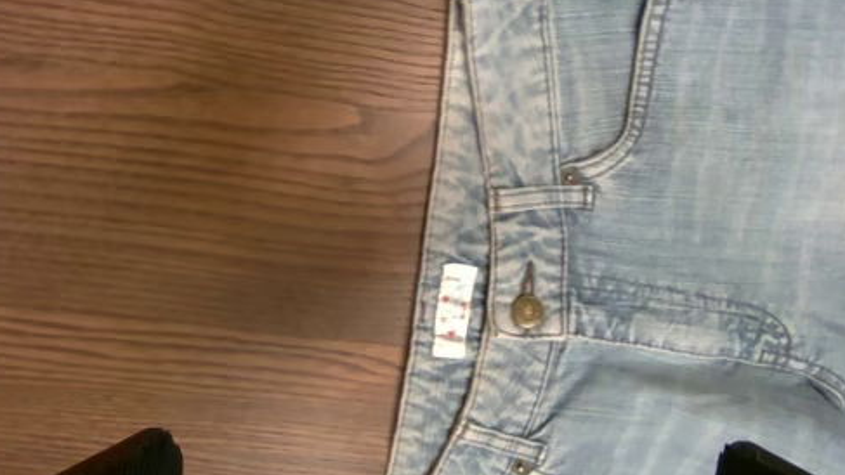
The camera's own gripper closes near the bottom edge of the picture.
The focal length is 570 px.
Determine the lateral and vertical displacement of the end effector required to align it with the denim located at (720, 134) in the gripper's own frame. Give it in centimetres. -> Right by 14.4 cm / up by 0.2 cm.
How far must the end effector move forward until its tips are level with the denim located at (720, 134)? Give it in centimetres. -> 22.9 cm.
